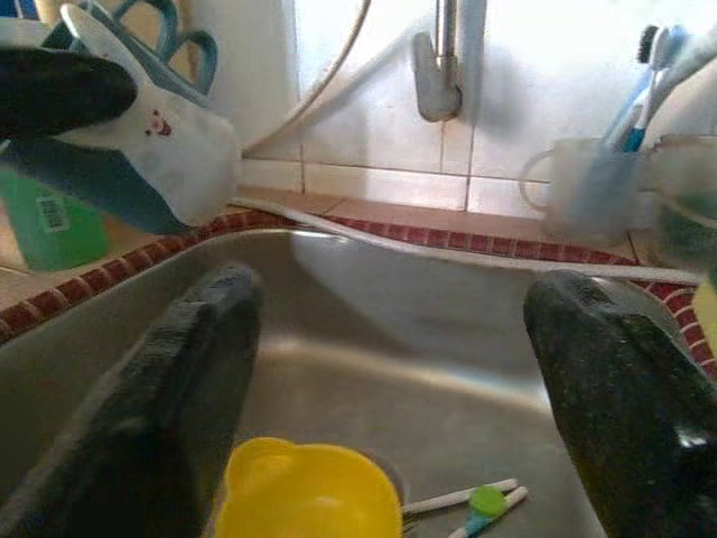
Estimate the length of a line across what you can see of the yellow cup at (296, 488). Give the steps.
True span ≈ 10.3 cm
Edges: (225, 488), (394, 488)
Span in the image = 394 - 225 = 169 px
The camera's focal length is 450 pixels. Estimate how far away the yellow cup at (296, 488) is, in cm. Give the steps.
Distance from the camera = focal length · true span / span in the image = 450 · 10.3 / 169 = 27.4 cm
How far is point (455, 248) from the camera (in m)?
0.394
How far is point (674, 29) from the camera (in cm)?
29.2
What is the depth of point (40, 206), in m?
0.327
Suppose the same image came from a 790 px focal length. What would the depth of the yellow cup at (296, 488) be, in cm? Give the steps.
Distance from the camera = focal length · true span / span in the image = 790 · 10.3 / 169 = 48.1 cm
